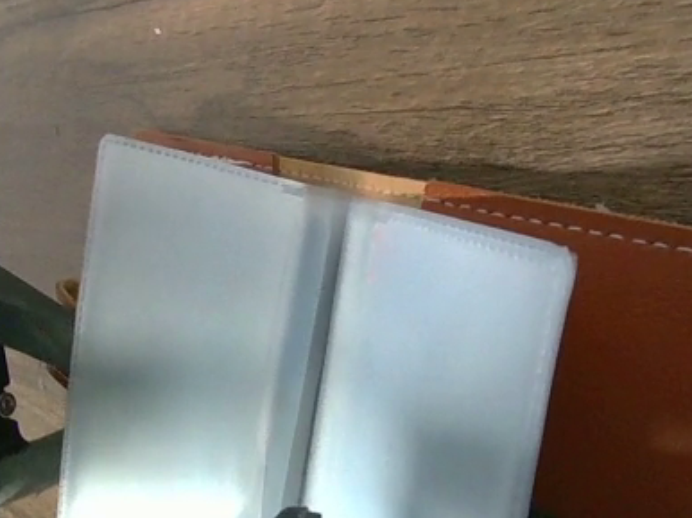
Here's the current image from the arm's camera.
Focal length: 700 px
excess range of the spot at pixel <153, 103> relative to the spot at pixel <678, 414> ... 0.104m
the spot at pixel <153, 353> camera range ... 0.139m
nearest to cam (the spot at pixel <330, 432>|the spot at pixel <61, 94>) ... the spot at pixel <330, 432>
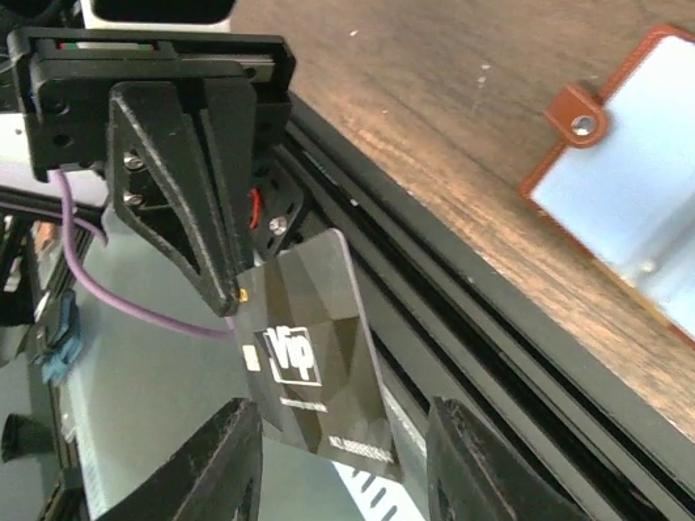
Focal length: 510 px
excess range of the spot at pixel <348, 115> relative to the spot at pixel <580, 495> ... 0.156m
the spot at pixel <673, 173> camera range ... 0.222m
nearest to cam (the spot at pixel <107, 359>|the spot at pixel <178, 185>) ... the spot at pixel <178, 185>
